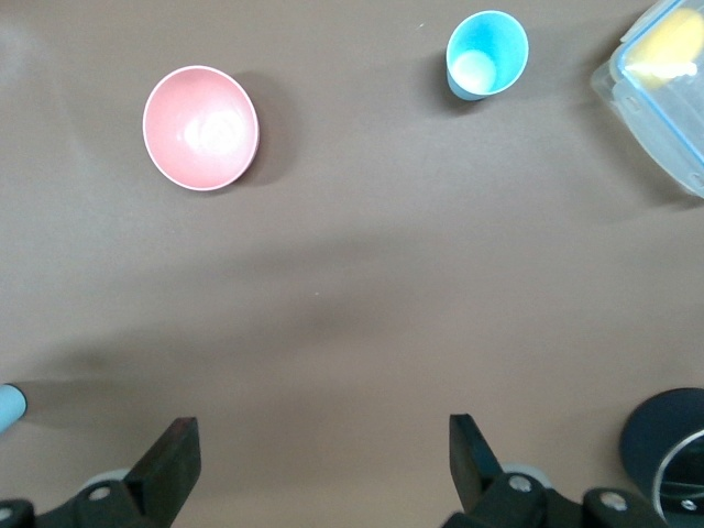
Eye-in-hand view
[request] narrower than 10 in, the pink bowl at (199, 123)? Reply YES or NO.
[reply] YES
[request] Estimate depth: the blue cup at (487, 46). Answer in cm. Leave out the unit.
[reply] 46.8
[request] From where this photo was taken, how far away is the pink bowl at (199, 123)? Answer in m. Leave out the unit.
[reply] 0.514
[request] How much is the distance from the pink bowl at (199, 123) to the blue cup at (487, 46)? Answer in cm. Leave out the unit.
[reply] 34.6
